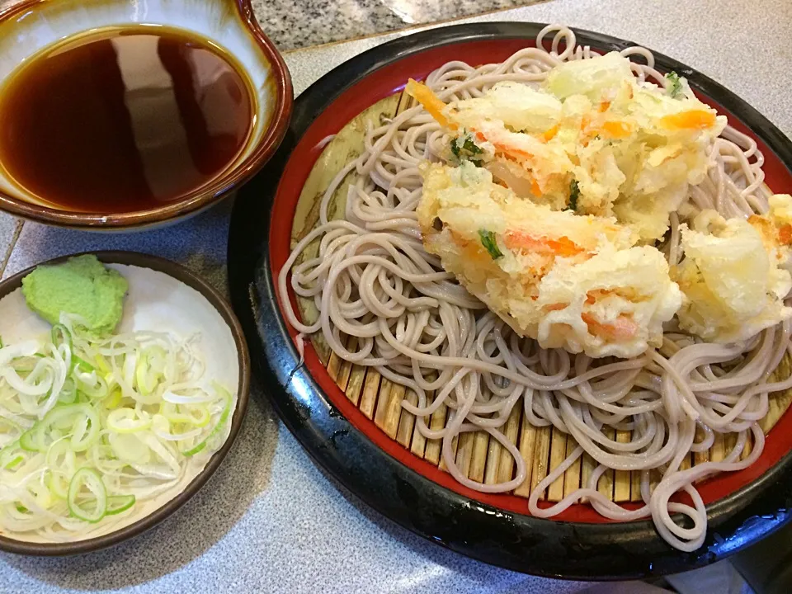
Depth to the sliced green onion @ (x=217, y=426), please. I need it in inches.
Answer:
9.3
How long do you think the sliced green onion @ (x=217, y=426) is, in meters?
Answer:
0.023
